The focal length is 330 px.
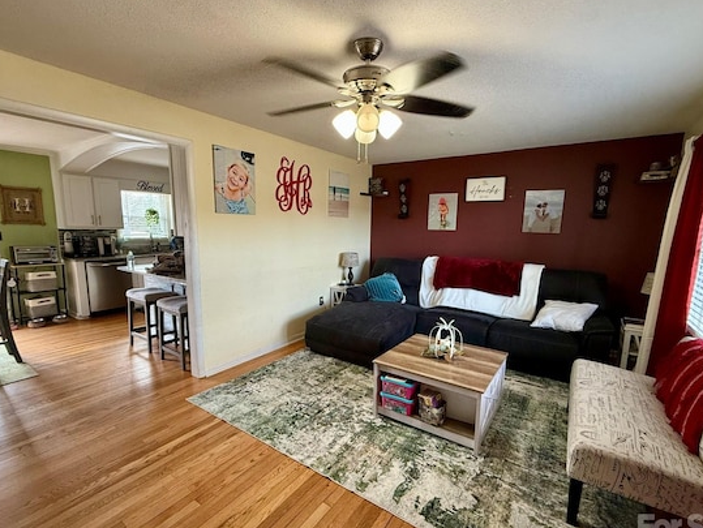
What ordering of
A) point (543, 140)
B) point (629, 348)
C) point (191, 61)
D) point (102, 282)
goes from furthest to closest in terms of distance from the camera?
point (102, 282) > point (543, 140) > point (629, 348) > point (191, 61)

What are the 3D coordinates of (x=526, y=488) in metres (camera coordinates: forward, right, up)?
(1.74, 0.95, -1.23)

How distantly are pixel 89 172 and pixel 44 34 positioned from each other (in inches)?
165

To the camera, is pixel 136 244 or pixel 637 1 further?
pixel 136 244

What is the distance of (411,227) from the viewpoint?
4815 millimetres

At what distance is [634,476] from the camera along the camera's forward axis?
1362mm

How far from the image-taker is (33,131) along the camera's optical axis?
3713 mm

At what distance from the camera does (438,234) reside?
458 cm

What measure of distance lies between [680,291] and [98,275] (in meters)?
6.68

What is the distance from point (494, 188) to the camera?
13.5ft

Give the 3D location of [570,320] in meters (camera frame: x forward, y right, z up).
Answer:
(3.10, 2.09, -0.54)

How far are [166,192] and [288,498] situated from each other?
19.7 feet

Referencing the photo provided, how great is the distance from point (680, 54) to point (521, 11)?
102cm

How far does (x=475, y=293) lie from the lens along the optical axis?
3895 millimetres

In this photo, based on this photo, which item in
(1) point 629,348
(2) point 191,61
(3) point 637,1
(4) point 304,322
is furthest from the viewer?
(4) point 304,322

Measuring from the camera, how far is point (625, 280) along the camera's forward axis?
11.5ft

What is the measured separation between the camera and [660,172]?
312 cm

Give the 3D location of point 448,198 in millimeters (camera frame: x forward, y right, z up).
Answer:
(4466, 1301, 861)

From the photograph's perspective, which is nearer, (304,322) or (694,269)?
(694,269)

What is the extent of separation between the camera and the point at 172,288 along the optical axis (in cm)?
367

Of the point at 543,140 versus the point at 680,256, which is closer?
the point at 680,256

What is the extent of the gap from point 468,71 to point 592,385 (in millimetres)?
2075

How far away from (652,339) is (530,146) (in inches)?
92.1
